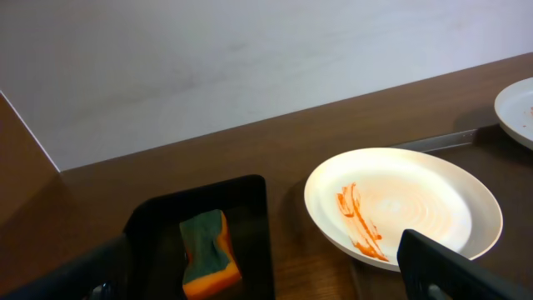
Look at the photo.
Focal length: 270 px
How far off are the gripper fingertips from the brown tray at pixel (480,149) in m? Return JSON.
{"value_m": 0.390}
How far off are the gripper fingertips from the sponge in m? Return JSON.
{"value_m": 0.201}
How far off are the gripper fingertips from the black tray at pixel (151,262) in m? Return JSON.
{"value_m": 0.300}
